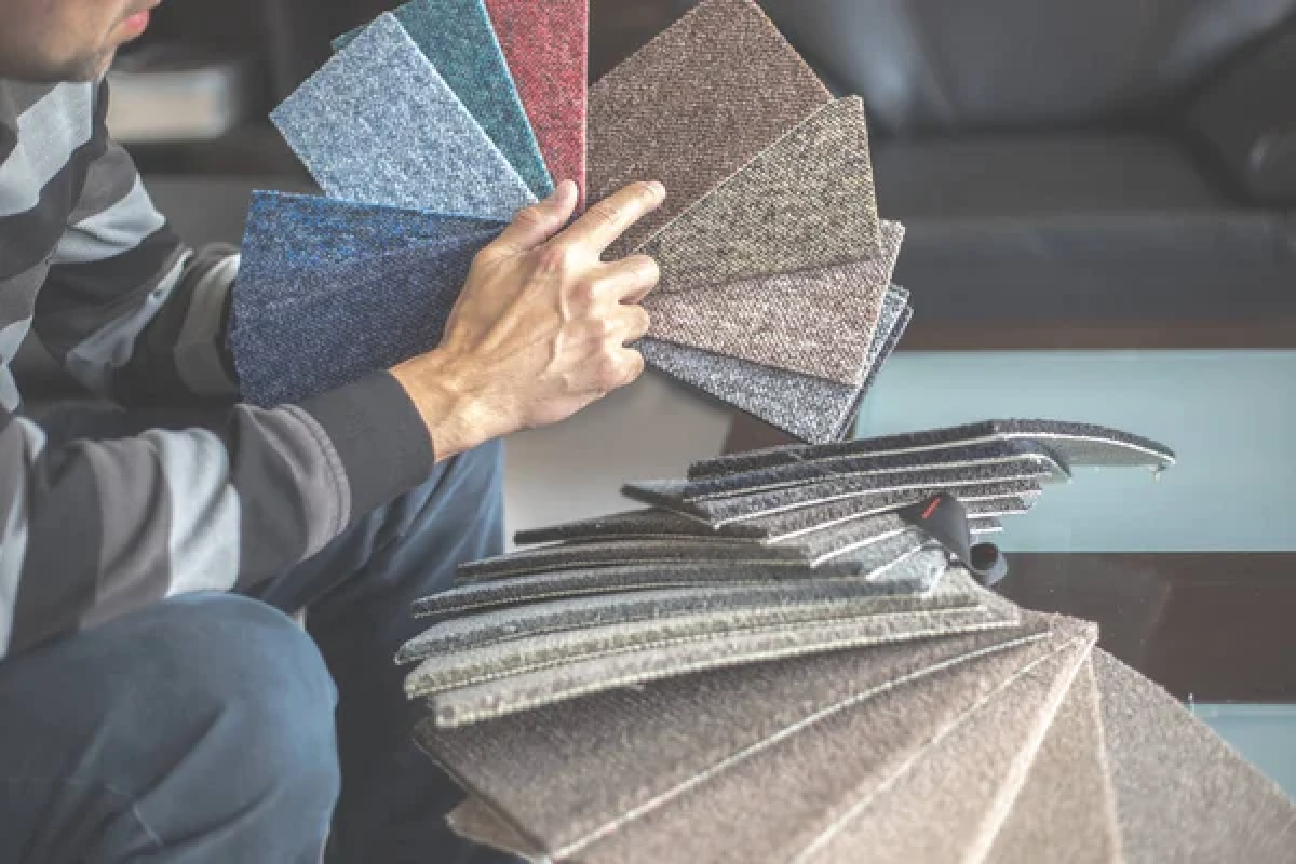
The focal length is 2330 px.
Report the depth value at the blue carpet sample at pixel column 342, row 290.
The blue carpet sample at pixel column 342, row 290 sits about 120.0cm away.
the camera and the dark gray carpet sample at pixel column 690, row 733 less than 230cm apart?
Yep
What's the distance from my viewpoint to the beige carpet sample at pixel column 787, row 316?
Roughly 119.4cm from the viewpoint.
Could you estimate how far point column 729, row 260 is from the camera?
It's 120.5cm away.
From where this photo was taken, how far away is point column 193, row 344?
Close to 135.0cm.
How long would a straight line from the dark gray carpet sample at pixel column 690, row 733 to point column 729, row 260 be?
Just about 29.8cm.
